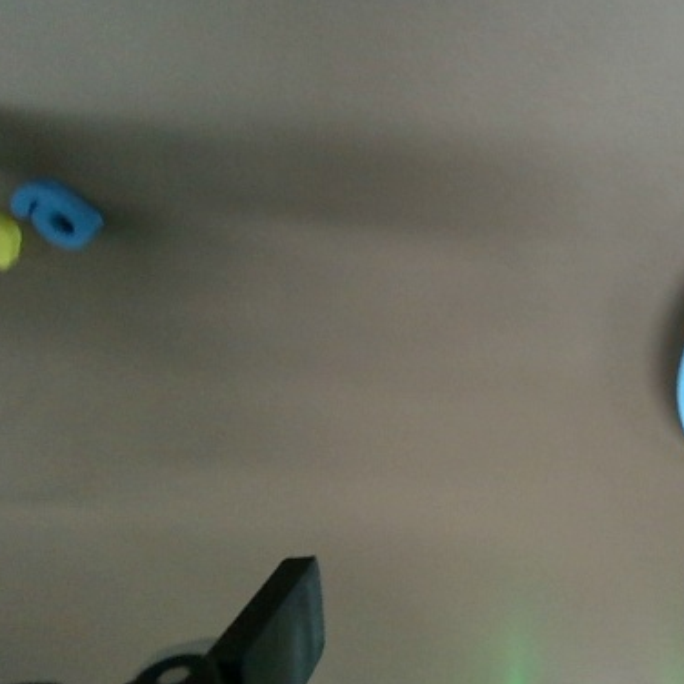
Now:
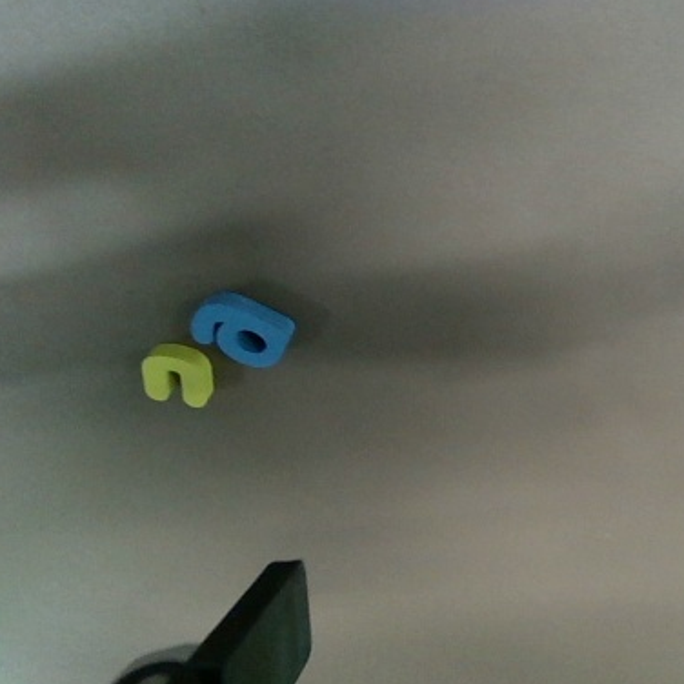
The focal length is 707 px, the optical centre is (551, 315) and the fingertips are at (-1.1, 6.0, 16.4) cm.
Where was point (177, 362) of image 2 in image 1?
out of view
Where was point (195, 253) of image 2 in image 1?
[27, 140]
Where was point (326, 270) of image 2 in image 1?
[144, 179]
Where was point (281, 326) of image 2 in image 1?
[90, 218]
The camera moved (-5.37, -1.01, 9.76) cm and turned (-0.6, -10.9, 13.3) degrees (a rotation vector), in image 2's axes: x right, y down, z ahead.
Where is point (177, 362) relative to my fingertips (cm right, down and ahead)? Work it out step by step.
Same point in image 1: out of view, so can't triangulate
Estimated depth: about 26.2 cm
Right of the camera: about -14.0 cm
Down from the camera: about 1.8 cm
From the fingertips = (right, down, depth) - fingertips = (-14.0, 1.8, 26.2) - (-1.1, 6.0, 16.4) = (-12.9, -4.2, 9.8) cm
Between the fingers? no
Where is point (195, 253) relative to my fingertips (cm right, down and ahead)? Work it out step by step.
Same point in image 1: (27, 140)
Lens distortion: small
With the camera's turn undone = (27, 140) rotated by (0.6, 10.9, -13.3) degrees = (187, 249)
Disparity in x = 187 - 195 = -8 px, too small to triangulate
Estimated depth: about 24.3 cm
Right of the camera = (x - centre x) * depth / focal length = (195 - 551) * 24.3 / 707 = -12.2 cm
Down from the camera = (y - centre y) * depth / focal length = (253 - 315) * 24.3 / 707 = -2.1 cm
From the fingertips = (right, down, depth) - fingertips = (-12.2, -2.1, 24.3) - (-1.1, 6.0, 16.4) = (-11.1, -8.1, 7.9) cm
Between the fingers? no
